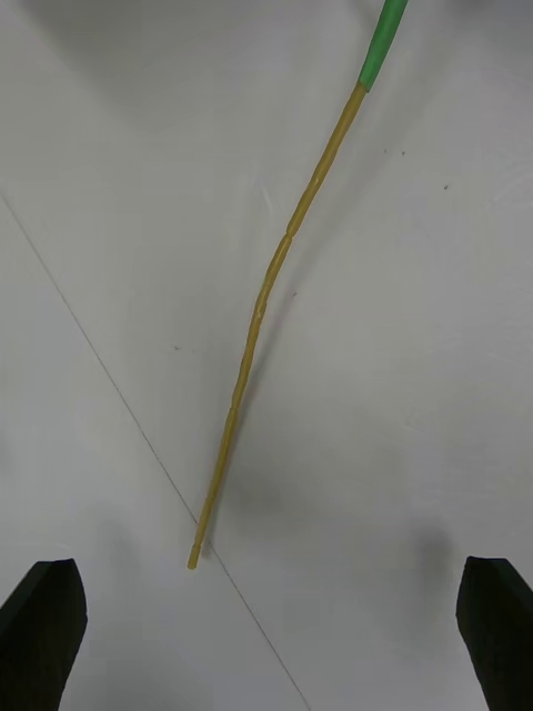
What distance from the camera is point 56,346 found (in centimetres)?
14.4

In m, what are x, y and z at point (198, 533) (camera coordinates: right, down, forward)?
(-0.020, 0.058, 0.143)

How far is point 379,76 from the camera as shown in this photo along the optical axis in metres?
0.104

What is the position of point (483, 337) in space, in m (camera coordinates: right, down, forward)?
(0.056, -0.005, 0.110)

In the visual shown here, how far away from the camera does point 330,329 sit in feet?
0.392

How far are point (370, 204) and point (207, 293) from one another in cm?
5.0

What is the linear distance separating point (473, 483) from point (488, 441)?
1.3 centimetres

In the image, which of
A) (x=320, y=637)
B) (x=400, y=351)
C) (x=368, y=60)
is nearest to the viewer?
(x=368, y=60)

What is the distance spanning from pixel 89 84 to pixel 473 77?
0.333 feet

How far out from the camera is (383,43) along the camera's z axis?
0.303 feet

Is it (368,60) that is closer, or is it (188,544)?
(368,60)

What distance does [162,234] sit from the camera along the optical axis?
126 millimetres

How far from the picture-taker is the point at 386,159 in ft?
0.352

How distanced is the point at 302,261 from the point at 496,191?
49 mm

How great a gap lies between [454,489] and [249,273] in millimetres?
82

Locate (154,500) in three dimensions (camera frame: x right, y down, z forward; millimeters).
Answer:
(-35, 48, 146)

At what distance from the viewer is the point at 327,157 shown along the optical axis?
0.354ft

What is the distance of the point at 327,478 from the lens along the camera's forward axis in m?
0.128

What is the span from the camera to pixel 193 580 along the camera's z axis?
14.8 cm

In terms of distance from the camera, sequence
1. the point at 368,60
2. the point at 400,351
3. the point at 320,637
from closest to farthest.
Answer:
the point at 368,60
the point at 400,351
the point at 320,637

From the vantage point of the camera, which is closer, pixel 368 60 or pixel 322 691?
pixel 368 60

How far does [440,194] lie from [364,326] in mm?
37

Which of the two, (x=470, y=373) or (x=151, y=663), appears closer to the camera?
(x=470, y=373)
